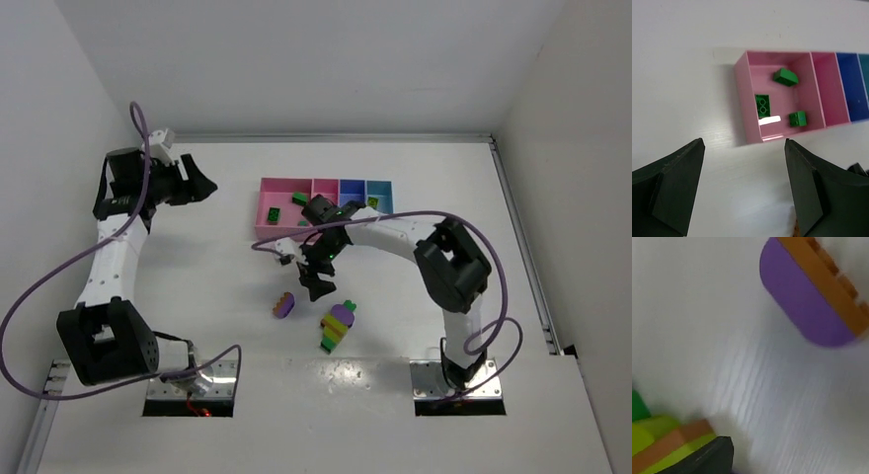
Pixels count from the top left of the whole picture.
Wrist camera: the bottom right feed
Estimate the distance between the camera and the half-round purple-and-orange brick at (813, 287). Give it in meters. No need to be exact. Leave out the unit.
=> 0.17
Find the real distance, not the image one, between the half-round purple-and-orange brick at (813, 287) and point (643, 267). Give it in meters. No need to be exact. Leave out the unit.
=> 0.12
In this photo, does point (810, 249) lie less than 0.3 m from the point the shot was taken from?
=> Yes.
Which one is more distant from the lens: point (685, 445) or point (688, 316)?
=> point (688, 316)
